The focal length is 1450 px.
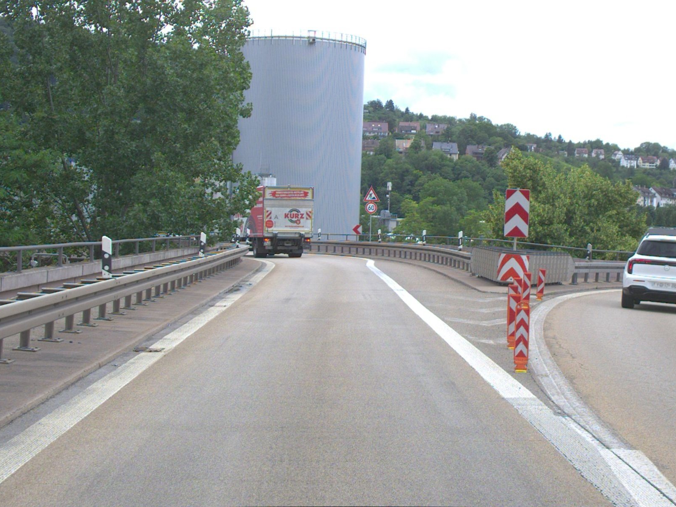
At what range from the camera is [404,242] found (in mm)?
73192

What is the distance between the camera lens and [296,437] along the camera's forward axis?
10.4 metres

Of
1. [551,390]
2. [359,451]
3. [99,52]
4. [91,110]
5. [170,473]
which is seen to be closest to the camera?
[170,473]

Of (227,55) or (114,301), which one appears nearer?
(114,301)

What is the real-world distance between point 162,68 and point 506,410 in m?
36.4

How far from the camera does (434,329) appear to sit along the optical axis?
71.7ft

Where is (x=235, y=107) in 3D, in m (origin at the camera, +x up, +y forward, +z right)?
(4.60, 45.80, -3.22)

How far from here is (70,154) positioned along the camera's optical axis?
4372 centimetres

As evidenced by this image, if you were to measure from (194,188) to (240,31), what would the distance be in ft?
22.2

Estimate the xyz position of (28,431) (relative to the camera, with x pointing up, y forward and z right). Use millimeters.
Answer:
(-1268, 10372, -2213)

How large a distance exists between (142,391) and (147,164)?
105 feet

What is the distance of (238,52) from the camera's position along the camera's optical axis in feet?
163

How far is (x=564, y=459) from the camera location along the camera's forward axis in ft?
31.4

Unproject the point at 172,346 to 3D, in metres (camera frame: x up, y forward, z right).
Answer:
(-1.14, 17.90, -2.05)

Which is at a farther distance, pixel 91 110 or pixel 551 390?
pixel 91 110

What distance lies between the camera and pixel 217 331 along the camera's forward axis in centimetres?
2056

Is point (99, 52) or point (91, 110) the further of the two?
point (91, 110)

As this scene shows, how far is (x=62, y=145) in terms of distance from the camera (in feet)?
153

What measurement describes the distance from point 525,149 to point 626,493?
2220 inches

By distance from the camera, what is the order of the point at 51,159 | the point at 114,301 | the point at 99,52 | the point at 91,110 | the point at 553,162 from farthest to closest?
the point at 553,162, the point at 91,110, the point at 99,52, the point at 51,159, the point at 114,301

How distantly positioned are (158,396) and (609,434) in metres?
4.06

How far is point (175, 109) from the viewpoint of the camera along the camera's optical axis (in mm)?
44133

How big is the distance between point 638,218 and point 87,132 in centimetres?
2740
